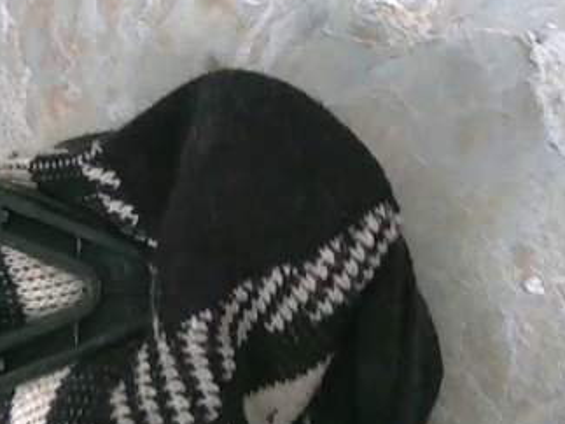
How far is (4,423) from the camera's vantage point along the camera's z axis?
0.121m

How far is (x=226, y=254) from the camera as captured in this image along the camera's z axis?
110 millimetres

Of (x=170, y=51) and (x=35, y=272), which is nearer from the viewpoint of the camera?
(x=35, y=272)

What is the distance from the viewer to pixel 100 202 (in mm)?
123

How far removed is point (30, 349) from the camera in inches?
4.66

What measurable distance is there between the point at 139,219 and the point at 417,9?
74 millimetres

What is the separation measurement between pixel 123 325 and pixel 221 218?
1.13 inches

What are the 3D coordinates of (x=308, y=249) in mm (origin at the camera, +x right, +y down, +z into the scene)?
(4, 6, 114)

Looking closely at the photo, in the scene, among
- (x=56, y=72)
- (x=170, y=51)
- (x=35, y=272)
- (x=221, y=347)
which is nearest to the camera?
(x=221, y=347)

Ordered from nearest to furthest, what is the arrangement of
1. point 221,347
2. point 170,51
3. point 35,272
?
point 221,347 < point 35,272 < point 170,51

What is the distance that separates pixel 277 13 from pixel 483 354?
0.091 metres

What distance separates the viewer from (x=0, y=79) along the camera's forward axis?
21.1 cm

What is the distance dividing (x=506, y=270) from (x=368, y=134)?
41mm

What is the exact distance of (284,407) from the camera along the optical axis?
0.113 m

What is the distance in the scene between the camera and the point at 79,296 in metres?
0.124

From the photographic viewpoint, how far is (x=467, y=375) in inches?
5.12

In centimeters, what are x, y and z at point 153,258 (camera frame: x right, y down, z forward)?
(-2.4, 0.8, 12.3)

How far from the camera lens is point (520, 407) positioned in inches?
4.91

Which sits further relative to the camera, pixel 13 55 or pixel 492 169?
pixel 13 55

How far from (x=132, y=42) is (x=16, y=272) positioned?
0.083m

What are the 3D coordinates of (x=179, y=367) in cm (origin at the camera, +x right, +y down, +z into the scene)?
(-1.6, 2.4, 10.5)

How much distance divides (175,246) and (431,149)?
0.192 feet

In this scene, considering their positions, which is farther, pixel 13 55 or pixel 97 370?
pixel 13 55
